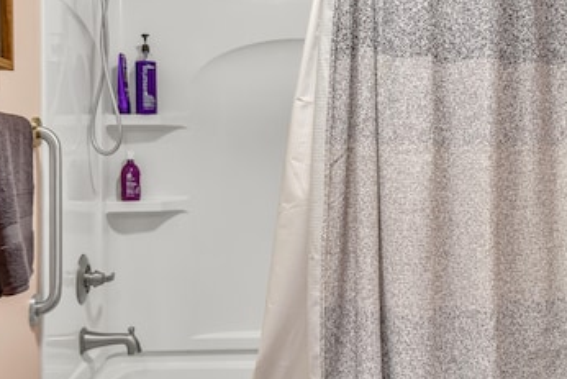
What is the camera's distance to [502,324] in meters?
1.88

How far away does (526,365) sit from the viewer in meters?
1.88

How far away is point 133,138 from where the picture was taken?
9.54 feet

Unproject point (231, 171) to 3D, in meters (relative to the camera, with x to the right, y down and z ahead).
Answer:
(-0.23, -0.08, 2.98)

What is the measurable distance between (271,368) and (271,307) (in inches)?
6.9

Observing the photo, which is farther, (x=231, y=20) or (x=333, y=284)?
(x=231, y=20)

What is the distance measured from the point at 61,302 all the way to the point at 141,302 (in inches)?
30.4

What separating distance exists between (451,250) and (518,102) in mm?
453

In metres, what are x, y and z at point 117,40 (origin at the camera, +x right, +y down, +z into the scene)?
(-0.72, -0.65, 2.84)

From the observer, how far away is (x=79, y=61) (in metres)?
2.38

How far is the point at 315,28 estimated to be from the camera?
176cm

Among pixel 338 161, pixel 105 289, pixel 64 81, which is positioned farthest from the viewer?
pixel 105 289

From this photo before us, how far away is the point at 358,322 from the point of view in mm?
1752

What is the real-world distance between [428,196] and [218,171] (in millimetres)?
1383

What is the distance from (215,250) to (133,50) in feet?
3.12

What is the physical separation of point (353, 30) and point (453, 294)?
0.76 metres

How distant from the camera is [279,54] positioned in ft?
9.77

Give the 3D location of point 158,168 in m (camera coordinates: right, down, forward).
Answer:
(-0.56, -0.10, 2.93)

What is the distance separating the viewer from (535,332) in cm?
189

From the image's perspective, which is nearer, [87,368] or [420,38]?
[420,38]

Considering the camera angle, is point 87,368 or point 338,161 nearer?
point 338,161

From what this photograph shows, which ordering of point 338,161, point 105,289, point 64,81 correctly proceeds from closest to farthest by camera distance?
1. point 338,161
2. point 64,81
3. point 105,289

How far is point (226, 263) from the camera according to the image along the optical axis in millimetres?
2980
